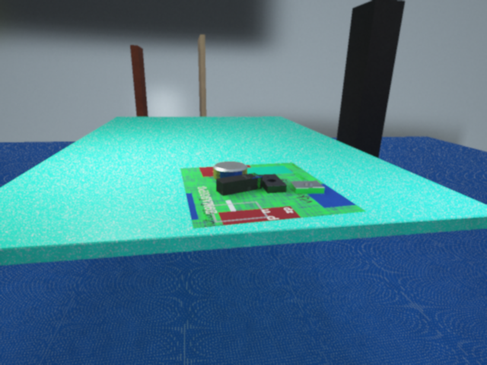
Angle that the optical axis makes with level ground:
19°
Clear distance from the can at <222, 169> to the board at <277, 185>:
3 centimeters
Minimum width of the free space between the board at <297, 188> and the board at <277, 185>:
2 centimeters
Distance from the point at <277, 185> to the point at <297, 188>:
4 centimeters
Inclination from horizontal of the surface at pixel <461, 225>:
90°
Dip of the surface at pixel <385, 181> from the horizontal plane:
0°
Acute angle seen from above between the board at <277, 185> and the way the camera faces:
12°
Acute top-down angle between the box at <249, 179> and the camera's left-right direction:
30°
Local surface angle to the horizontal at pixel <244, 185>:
90°
